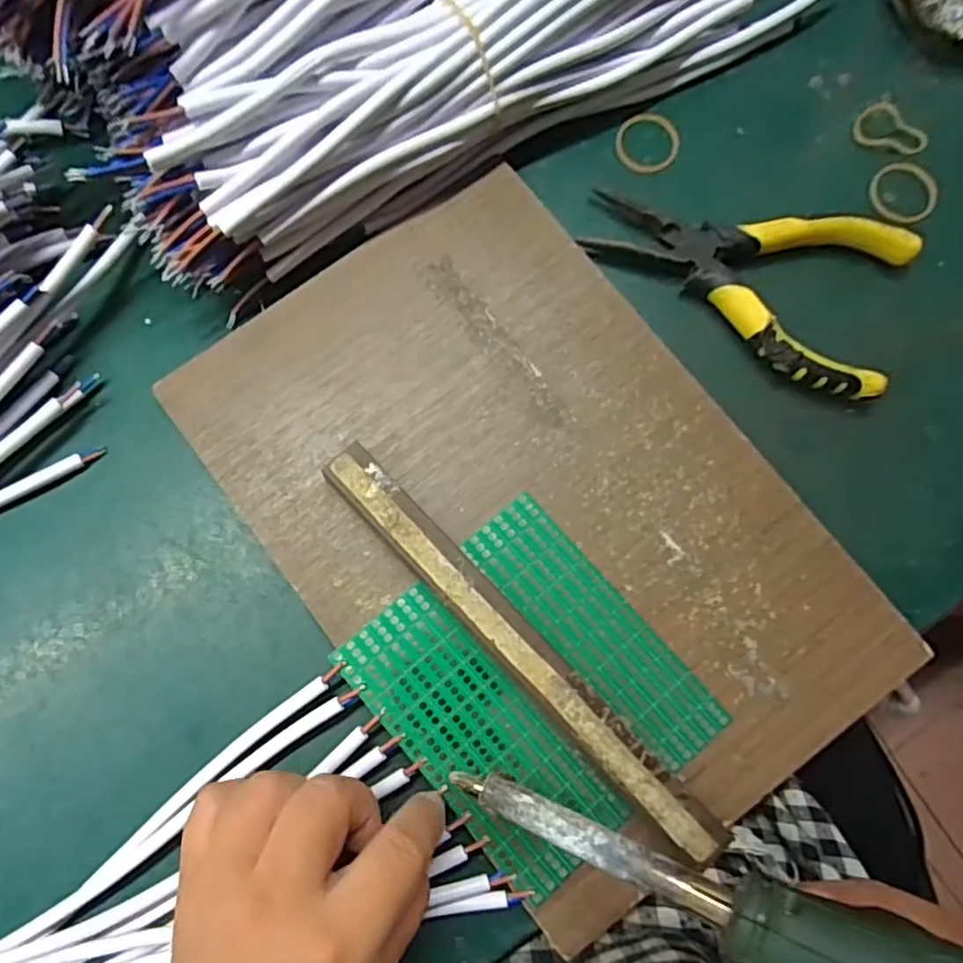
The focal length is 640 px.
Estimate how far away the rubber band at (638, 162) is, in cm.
31.4
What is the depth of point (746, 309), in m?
0.285
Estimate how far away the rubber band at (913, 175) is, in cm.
31.4
